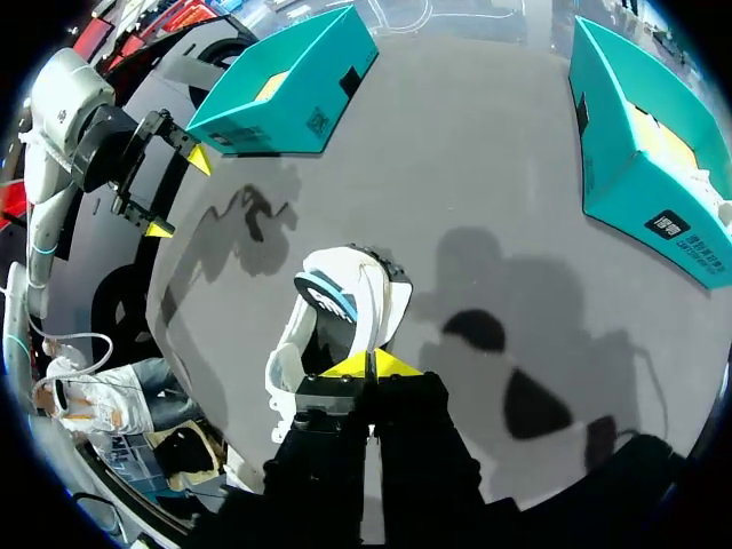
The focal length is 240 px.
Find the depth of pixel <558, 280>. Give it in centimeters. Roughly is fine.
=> 21 cm
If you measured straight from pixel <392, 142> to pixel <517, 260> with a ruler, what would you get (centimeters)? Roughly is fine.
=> 23 cm
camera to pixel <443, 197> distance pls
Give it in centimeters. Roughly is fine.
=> 28 cm
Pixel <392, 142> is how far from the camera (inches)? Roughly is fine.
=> 13 in
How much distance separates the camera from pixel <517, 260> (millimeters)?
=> 235 mm
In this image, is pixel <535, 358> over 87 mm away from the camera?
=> Yes
